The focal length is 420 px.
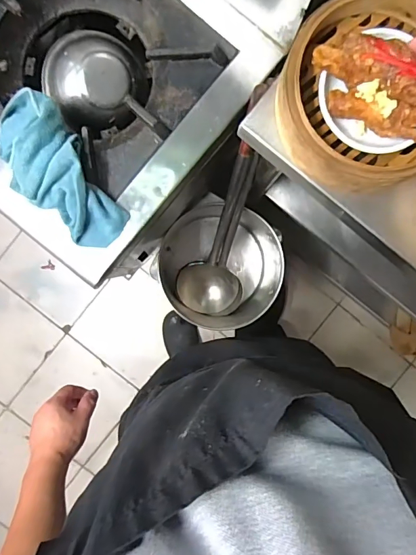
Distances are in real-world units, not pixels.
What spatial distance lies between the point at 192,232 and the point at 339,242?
31.8cm

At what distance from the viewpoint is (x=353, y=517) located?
9.10 inches

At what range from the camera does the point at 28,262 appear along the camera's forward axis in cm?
128.4

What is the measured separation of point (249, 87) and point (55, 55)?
29.2 centimetres

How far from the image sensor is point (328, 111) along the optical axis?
1.284ft

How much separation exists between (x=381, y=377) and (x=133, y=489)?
1.241 m

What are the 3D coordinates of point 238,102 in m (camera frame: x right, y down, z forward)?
(0.040, -0.232, 0.558)

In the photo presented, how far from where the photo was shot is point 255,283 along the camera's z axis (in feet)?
3.138

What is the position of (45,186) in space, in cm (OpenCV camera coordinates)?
(-20.1, -11.2, 52.0)

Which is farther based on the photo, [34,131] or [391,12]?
[34,131]

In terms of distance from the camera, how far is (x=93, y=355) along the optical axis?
134.9 centimetres

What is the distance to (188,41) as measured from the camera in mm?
565

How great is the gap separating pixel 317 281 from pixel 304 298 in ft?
0.223

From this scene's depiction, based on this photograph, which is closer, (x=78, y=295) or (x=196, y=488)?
(x=196, y=488)

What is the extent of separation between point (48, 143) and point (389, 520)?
1.674ft

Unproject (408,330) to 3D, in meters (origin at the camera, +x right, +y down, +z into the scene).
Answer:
(0.525, 0.138, 1.101)

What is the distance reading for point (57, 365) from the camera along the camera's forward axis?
1345 mm

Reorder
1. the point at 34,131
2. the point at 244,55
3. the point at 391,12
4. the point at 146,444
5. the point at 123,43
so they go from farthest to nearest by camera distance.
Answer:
1. the point at 123,43
2. the point at 244,55
3. the point at 34,131
4. the point at 391,12
5. the point at 146,444

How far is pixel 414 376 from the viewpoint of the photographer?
1370 millimetres

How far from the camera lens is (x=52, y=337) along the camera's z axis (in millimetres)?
1357

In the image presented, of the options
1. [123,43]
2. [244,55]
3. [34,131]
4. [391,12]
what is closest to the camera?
[391,12]

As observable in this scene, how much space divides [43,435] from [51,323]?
785 millimetres

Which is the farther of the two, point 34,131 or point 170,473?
point 34,131
